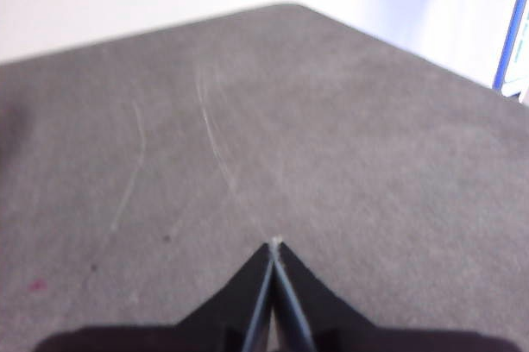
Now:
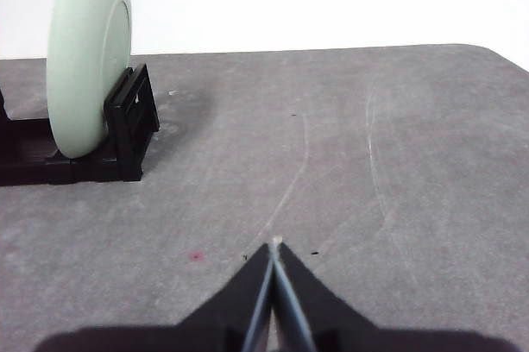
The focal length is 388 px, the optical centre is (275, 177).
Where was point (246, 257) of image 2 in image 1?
[96, 267]
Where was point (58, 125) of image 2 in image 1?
out of view
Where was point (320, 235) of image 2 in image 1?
[169, 220]
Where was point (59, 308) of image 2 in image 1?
out of view
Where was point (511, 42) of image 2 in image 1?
out of view
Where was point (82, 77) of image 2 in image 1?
out of view
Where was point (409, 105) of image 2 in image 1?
[237, 72]
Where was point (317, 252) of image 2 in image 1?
[168, 236]
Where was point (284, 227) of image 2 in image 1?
[131, 223]
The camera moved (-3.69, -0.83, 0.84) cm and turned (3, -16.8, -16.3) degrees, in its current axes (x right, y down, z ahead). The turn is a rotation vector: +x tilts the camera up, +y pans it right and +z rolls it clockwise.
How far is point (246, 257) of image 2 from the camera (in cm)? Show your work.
Same point in image 1: (96, 267)
Lens distortion: small
With the camera's turn undone = (96, 267) rotated by (-3, 16.8, 16.3) degrees = (200, 245)
Disparity in x = 200 - 246 = -46 px
Pixels from centre = 200 - 275 = -75 px
Depth = (focal length * move right - pixels from centre * move ahead) / disparity = (388 * (-3.69) - (-75) * 0.84) / (-46) = (-1431.72 - (-63)) / (-46) = -1368.72 / (-46) = 29.8 cm
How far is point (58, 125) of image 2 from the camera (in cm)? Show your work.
Same point in image 1: out of view, so can't triangulate
Depth ≈ 30.8 cm
